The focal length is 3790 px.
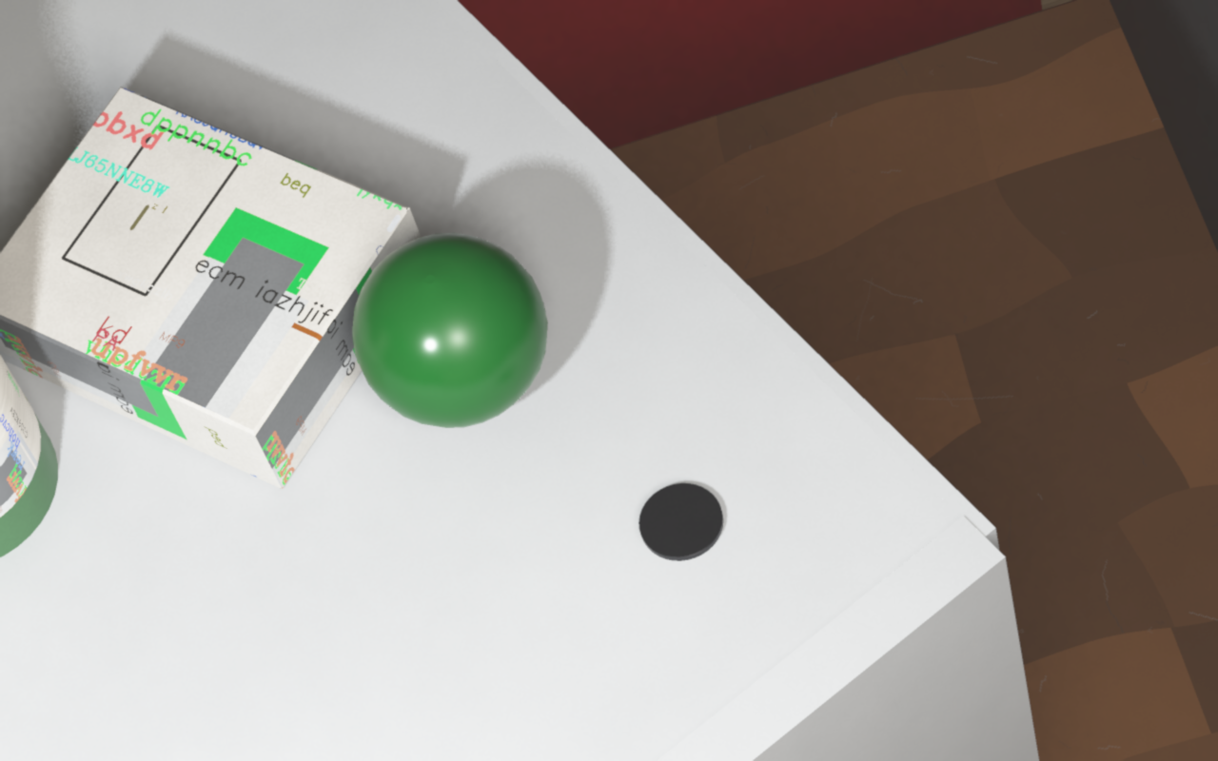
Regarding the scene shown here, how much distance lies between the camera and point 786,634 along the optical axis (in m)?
0.874

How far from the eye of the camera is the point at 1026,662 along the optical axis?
120.9 cm

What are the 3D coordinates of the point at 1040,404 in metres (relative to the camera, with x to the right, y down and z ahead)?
(0.143, 0.008, 1.256)

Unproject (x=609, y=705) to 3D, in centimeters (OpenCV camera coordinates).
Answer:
(0.0, 7.5, 87.3)

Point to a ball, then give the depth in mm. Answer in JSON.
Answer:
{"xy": [450, 330], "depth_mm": 881}

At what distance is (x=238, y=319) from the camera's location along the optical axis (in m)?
0.910

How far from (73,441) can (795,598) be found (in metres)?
0.187

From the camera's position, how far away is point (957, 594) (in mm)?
872

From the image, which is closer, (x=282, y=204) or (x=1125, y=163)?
(x=282, y=204)

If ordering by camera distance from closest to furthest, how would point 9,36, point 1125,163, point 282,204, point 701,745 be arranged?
1. point 701,745
2. point 282,204
3. point 9,36
4. point 1125,163

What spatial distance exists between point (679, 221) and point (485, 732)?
0.143 meters

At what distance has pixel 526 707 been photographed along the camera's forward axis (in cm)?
87.6

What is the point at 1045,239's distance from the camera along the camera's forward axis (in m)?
1.288

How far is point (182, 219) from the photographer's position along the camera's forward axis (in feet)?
3.043

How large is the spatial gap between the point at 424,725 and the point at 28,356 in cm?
14.4

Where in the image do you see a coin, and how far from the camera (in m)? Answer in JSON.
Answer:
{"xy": [680, 521], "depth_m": 0.892}

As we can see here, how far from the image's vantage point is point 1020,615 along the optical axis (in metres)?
1.218

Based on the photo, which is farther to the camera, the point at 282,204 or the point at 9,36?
the point at 9,36

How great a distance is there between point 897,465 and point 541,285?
10.4 centimetres
